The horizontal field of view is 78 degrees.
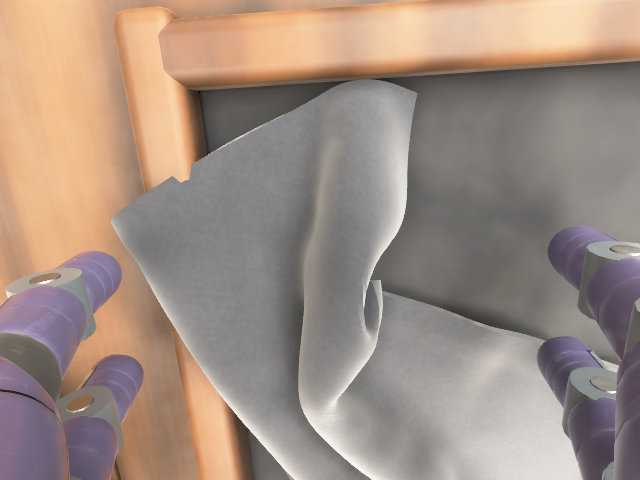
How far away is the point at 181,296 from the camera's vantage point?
0.148m

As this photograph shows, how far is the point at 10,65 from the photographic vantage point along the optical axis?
0.157m

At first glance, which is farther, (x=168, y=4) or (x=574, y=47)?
(x=168, y=4)

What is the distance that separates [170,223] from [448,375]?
0.135 m

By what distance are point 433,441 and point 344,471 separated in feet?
0.145

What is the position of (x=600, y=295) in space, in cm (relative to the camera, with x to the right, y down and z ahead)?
(7.1, 1.4, 9.9)

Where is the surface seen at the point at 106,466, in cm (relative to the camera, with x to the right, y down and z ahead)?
(-6.1, 6.5, 11.4)

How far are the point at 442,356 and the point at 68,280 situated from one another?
0.146 metres

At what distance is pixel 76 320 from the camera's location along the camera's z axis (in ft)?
0.348

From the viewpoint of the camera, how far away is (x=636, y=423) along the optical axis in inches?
2.22

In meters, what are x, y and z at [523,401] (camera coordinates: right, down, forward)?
(0.094, 0.075, 0.183)

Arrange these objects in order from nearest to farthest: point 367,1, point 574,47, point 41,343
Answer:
point 41,343 → point 574,47 → point 367,1

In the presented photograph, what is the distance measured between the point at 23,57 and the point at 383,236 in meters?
0.158

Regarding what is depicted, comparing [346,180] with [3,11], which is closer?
[346,180]

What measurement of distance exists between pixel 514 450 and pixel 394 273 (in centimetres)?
11.0

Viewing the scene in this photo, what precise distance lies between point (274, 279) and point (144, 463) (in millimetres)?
140

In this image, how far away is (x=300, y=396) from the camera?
0.147 meters

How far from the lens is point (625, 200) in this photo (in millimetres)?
158

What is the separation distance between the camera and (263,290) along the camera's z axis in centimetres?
16.2

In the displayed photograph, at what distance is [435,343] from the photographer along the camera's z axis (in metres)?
0.173

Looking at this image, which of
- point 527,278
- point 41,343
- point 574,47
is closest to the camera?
point 41,343

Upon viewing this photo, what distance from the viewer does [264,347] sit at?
16.1 centimetres

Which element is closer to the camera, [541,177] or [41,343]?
[41,343]
